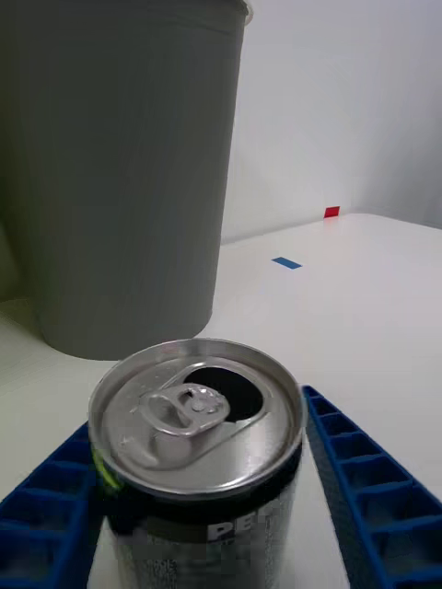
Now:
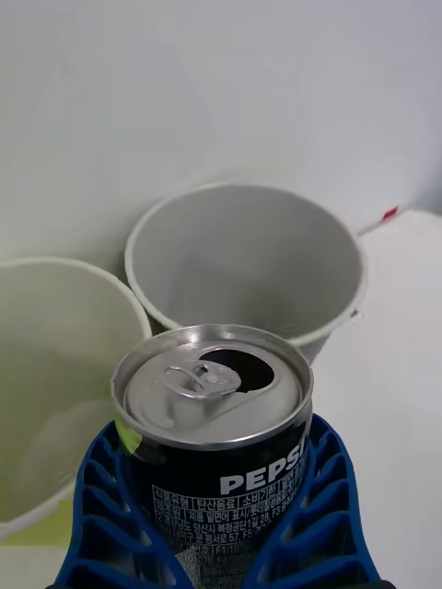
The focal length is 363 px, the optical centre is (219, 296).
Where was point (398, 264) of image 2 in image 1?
[346, 239]
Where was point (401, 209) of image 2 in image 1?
[344, 209]
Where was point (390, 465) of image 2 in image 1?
[365, 388]
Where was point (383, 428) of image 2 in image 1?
[347, 352]
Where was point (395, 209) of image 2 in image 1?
[337, 209]
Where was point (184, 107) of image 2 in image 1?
out of view
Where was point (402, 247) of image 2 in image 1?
[349, 230]
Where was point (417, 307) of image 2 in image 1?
[374, 262]
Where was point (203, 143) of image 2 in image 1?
out of view
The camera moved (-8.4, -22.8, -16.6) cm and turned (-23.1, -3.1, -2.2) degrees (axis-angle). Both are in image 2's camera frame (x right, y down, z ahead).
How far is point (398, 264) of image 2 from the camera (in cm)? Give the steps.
In image 1: (346, 239)
Lens distortion: small
Corrected for the turn = (346, 239) rotated by (23.1, 3.1, 2.2) degrees = (397, 72)
Shift in y = 72 − 264 = -192 px
Pixels from centre = 72 − 296 = -224 px
Depth = (focal length × move down − pixels from centre × move ahead) ÷ shift = (363 × (-22.8) − (-224) × (-16.6)) ÷ (-192) = (-8276.4 − 3718.4) ÷ (-192) = -11994.8 ÷ (-192) = 62.5 cm
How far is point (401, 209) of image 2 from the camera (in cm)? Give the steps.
In image 1: (344, 209)
Lens distortion: small
Corrected for the turn = (344, 209) rotated by (23.1, 3.1, 2.2) degrees = (403, 29)
Shift in y = 29 − 209 = -180 px
Pixels from centre = 29 − 296 = -267 px
Depth = (focal length × move down − pixels from centre × move ahead) ÷ shift = (363 × (-22.8) − (-267) × (-16.6)) ÷ (-180) = (-8276.4 − 4432.2) ÷ (-180) = -12708.6 ÷ (-180) = 70.6 cm
